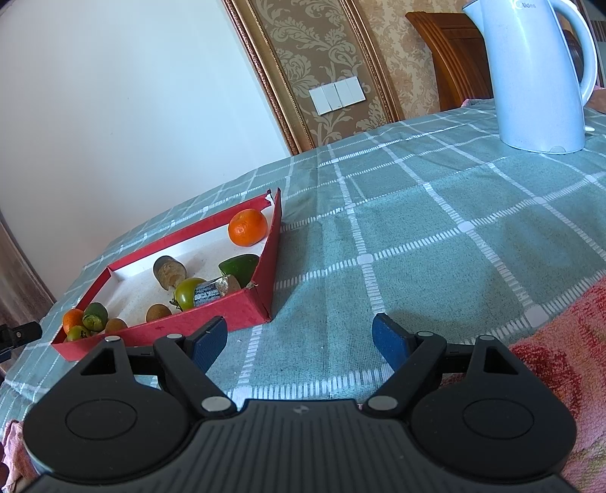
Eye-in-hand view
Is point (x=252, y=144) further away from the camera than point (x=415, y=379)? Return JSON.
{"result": true}
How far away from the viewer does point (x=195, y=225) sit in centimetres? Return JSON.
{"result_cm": 37.2}
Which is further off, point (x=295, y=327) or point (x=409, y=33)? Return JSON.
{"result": "point (x=409, y=33)"}
